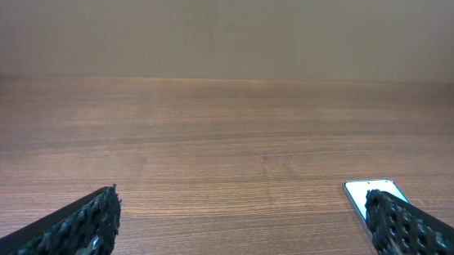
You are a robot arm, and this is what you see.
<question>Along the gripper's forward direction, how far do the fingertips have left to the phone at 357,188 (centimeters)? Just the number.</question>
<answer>19</answer>
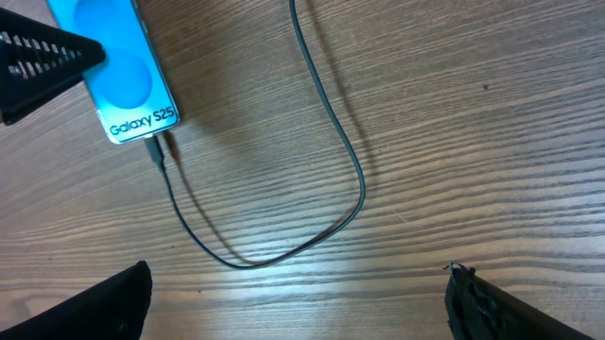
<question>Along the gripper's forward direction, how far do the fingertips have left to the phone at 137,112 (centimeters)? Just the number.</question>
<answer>19</answer>
